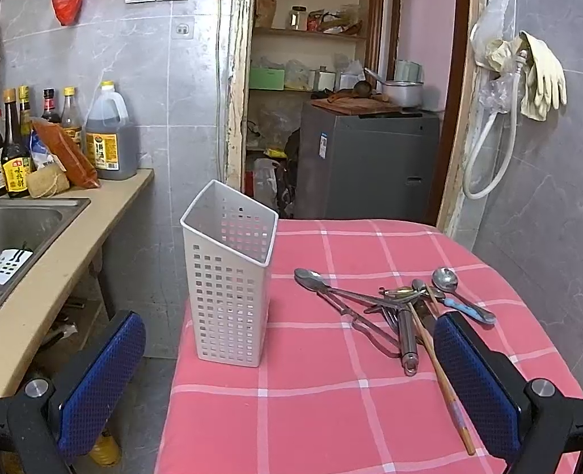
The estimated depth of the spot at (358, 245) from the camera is 59.6 cm.
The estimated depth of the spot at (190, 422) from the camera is 28.5 cm.
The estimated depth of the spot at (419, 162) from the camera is 140.6 cm.
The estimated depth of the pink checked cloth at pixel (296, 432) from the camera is 28.5 cm.
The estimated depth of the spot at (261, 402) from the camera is 31.9 cm.
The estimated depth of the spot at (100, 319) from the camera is 92.7 cm.
